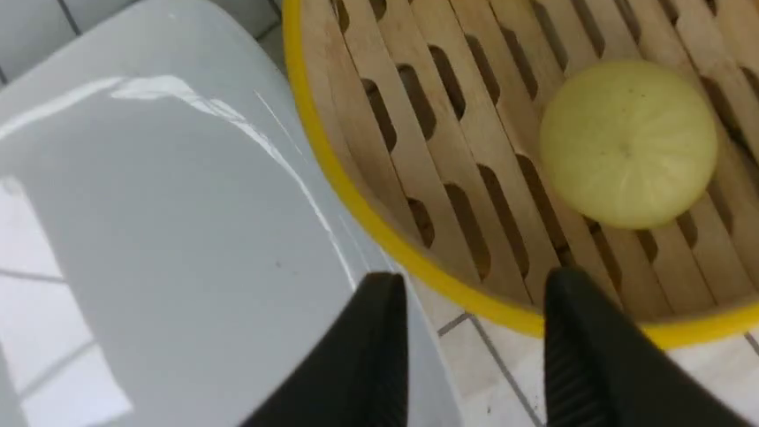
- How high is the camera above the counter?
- 12.6 in
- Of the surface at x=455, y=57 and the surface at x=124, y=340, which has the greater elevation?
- the surface at x=455, y=57
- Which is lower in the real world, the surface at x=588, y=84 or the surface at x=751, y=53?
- the surface at x=751, y=53
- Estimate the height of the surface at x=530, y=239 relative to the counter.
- 1.0 in
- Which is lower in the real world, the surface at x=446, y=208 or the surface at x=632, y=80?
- the surface at x=446, y=208
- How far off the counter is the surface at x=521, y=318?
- 2.3 in
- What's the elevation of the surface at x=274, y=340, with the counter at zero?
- 0.0 in
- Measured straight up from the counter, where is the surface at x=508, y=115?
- 1.0 in
